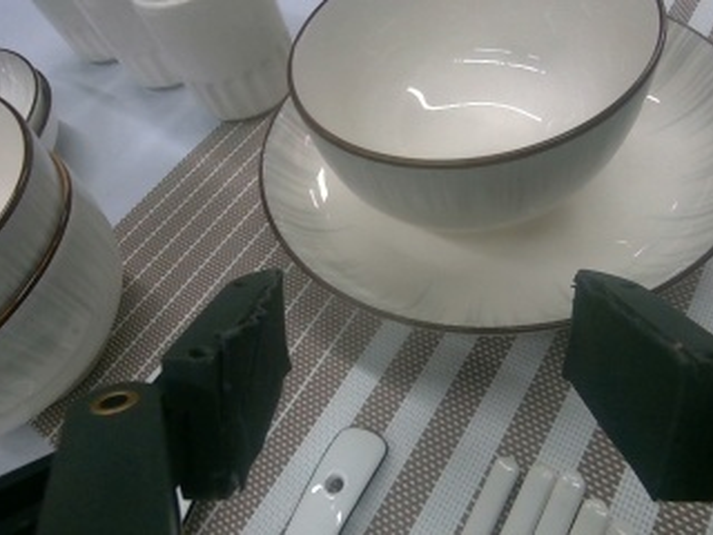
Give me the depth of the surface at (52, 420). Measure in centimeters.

19.6

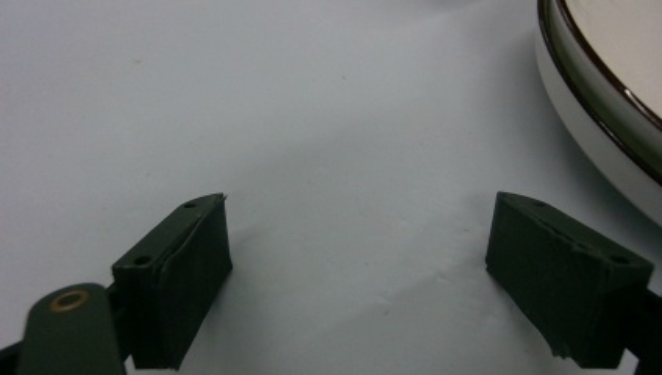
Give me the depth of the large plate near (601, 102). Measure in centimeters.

8.5

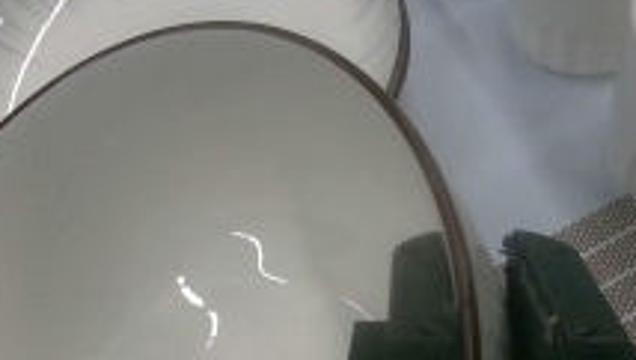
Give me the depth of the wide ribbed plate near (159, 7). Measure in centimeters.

30.2

